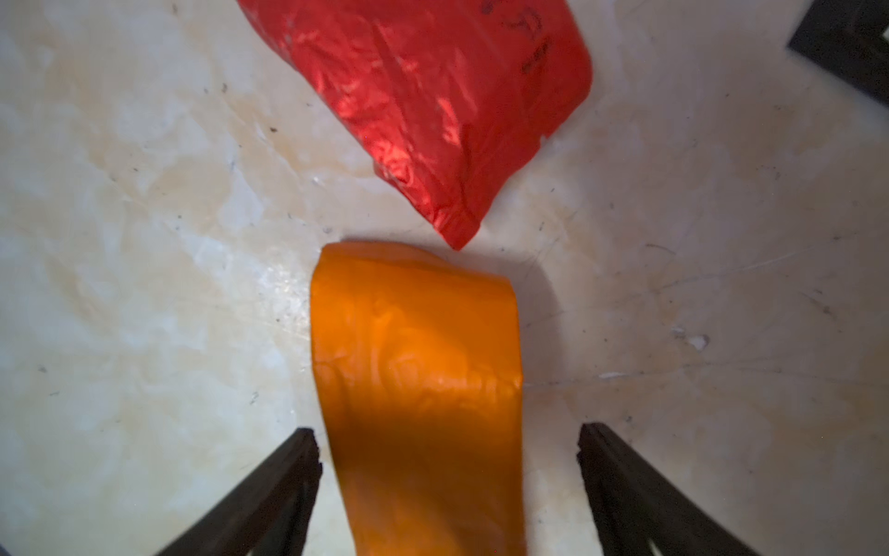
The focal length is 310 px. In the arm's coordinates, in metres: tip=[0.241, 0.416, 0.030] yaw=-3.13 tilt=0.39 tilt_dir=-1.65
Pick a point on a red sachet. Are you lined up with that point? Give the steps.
Red sachet: at (433, 96)
Going straight down, the gripper lands at: (448, 452)
Offset right in the image ~ -0.005 m
Offset up in the image ~ 0.091 m
Image right, in the arm's axes = (cos(yaw), sin(yaw)) = (cos(-3.13), sin(-3.13)) = (-1.000, -0.012)
Image up, in the arm's axes = (-sin(yaw), cos(yaw)) = (0.012, -1.000)
Move = offset right * image right + offset up * image up = -0.005 * (-1.000, -0.012) + 0.091 * (0.012, -1.000) = (0.006, -0.091) m
Goal = tip + move = (0.241, 0.416) + (0.006, -0.091) = (0.247, 0.325) m
Length of the move = sqrt(0.006**2 + (-0.091)**2) = 0.091 m
Lined up (within 0.02 m)? 0.091 >= 0.02, so no
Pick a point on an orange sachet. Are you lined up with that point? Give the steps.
Orange sachet: at (413, 366)
Going straight down, the gripper lands at: (448, 452)
Offset right in the image ~ -0.010 m
Offset up in the image ~ 0.029 m
Image right, in the arm's axes = (cos(yaw), sin(yaw)) = (cos(-3.13), sin(-3.13)) = (-1.000, -0.012)
Image up, in the arm's axes = (-sin(yaw), cos(yaw)) = (0.012, -1.000)
Move = offset right * image right + offset up * image up = -0.010 * (-1.000, -0.012) + 0.029 * (0.012, -1.000) = (0.010, -0.029) m
Goal = tip + move = (0.241, 0.416) + (0.010, -0.029) = (0.251, 0.387) m
Length of the move = sqrt(0.010**2 + (-0.029)**2) = 0.031 m
Lined up (within 0.02 m)? 0.031 >= 0.02, so no
